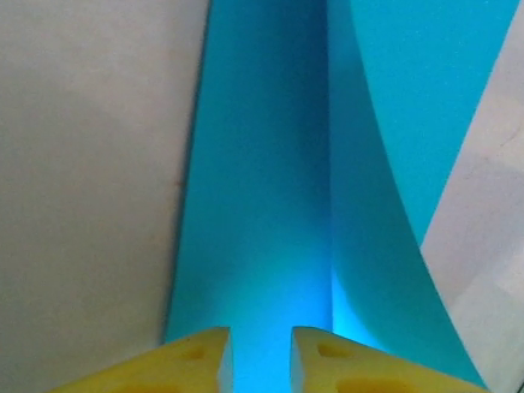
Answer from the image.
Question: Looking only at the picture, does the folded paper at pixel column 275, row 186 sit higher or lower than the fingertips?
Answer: higher

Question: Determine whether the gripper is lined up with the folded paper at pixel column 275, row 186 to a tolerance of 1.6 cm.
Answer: no

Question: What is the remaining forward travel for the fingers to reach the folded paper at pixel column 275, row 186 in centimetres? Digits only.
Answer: 1.6

